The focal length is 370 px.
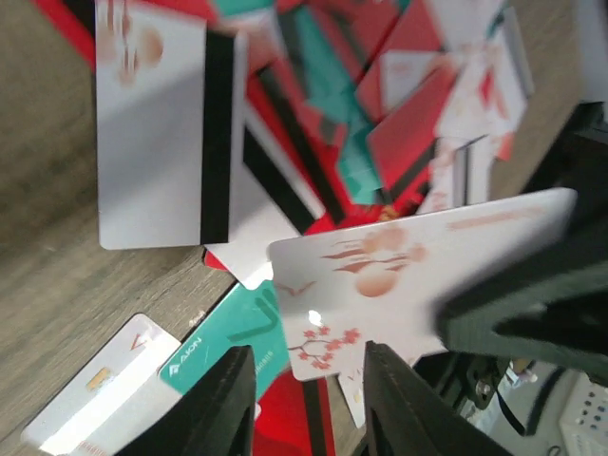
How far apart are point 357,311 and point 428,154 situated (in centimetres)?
16.2

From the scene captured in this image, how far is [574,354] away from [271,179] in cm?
12.9

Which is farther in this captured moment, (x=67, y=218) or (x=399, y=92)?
(x=399, y=92)

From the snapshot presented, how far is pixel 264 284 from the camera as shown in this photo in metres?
0.18

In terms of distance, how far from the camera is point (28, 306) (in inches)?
4.82

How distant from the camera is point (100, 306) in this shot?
0.14 metres

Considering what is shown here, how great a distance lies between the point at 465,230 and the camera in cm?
10.1

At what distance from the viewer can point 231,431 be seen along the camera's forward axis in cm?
7.3

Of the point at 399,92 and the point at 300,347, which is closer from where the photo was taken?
the point at 300,347

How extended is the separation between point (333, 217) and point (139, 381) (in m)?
0.12

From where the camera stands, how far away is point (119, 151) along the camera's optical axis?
13.2 cm

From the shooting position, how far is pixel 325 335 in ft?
0.37

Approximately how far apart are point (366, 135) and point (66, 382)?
0.576 ft

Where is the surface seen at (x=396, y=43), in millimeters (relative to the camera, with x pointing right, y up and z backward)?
(50, 106, -207)

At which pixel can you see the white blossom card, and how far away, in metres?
[408, 271], 0.105 metres

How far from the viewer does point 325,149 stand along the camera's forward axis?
18.7 cm

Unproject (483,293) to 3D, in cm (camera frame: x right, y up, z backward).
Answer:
(5.2, -1.8, -10.9)

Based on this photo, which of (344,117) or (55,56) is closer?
(55,56)
